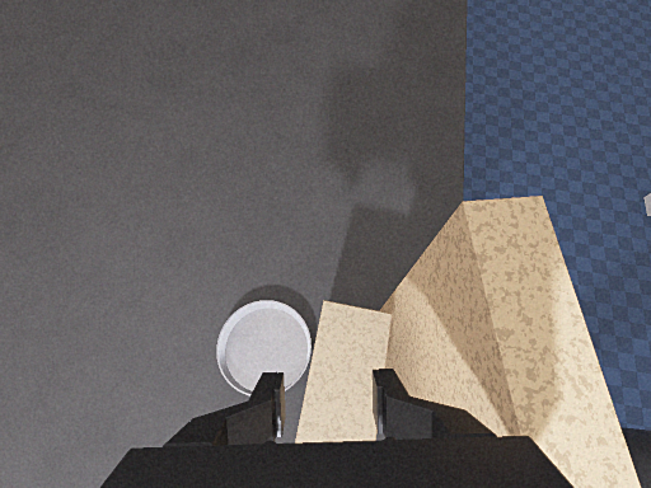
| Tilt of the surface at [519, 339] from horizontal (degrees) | 0° |
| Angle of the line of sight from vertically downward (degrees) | 22° |
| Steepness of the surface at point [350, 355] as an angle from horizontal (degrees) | 0° |
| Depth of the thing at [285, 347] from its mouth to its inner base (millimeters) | 20 mm |
